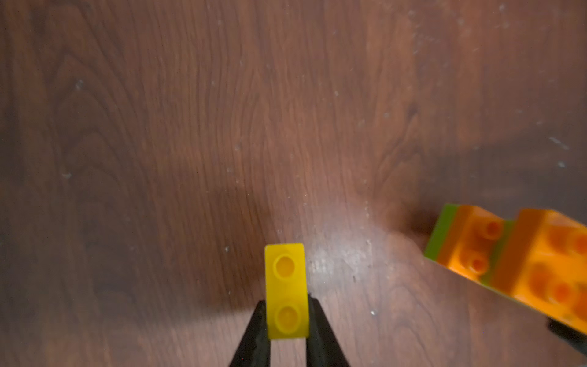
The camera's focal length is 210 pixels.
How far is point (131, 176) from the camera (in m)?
0.110
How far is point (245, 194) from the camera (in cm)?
11.9
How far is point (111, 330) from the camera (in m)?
0.112
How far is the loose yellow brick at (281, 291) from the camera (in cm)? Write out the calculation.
Real span ≈ 1.5 cm
Endpoints: (266, 292), (307, 290)
Span in the image = √((307 − 266)² + (292 − 290)²) = 41 px
Distance = focal length × real span ÷ span in the image = 210 × 1.5 ÷ 41 = 7.7 cm
